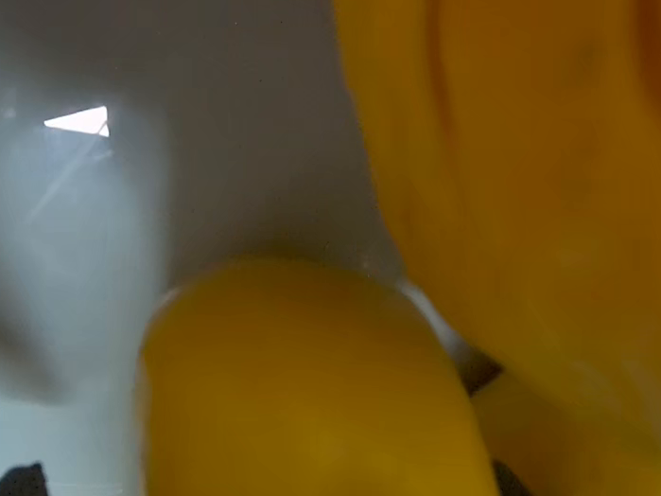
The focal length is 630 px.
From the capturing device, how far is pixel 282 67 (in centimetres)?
7.5

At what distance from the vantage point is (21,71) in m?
0.066

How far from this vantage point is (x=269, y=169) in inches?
3.31

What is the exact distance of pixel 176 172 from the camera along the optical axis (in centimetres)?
8.1

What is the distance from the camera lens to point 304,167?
86mm

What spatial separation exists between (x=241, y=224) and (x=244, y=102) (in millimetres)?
19

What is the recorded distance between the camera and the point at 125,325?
0.097 metres

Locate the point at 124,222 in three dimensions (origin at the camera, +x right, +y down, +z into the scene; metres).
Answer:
(-0.028, -0.003, 0.084)

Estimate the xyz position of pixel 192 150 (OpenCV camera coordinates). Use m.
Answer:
(-0.018, -0.012, 0.079)

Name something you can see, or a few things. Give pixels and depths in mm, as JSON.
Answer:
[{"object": "yellow mango", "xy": [320, 459], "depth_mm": 74}]

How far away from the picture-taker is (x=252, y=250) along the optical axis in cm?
9.3

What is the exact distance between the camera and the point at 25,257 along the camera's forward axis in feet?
0.273
